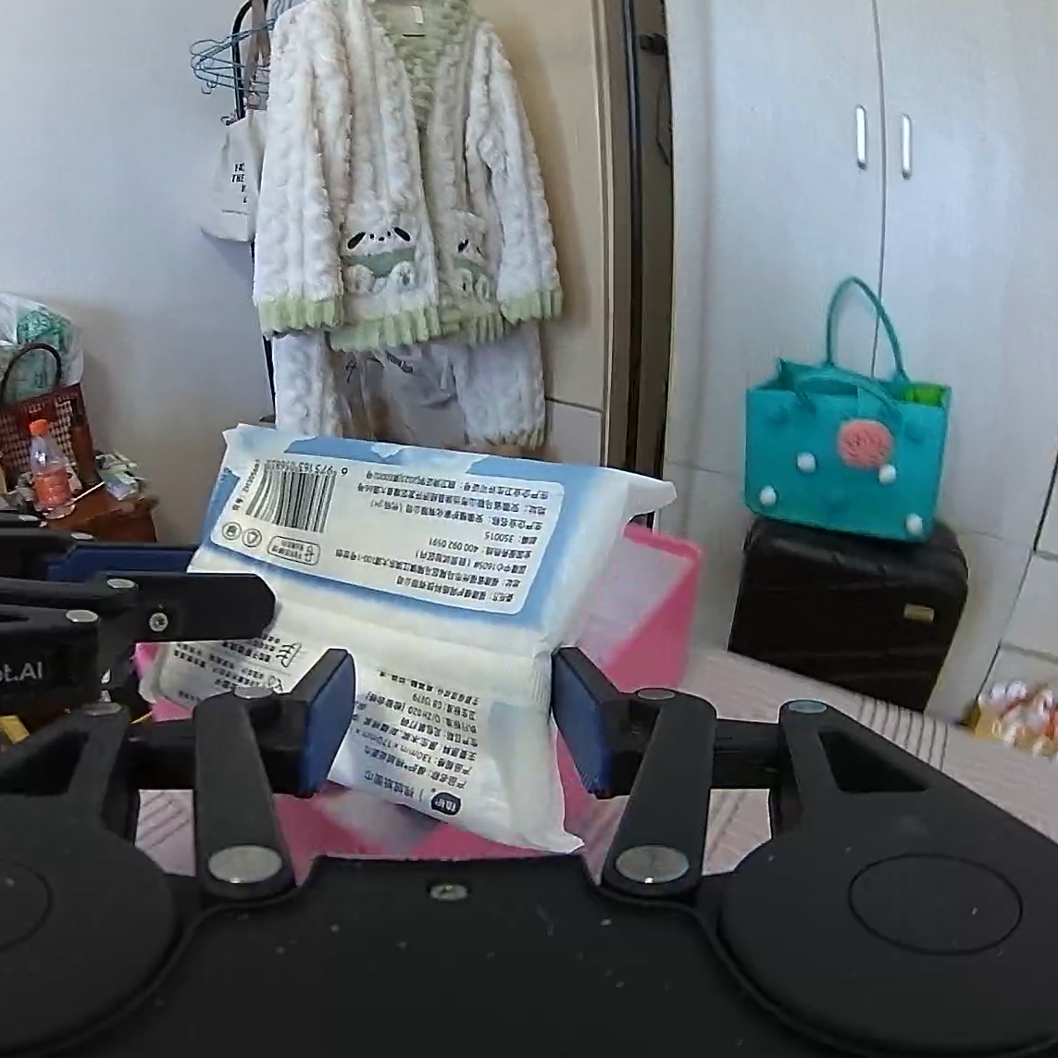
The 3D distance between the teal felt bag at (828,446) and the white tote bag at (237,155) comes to 123.1 cm.
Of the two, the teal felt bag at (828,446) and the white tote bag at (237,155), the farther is the white tote bag.
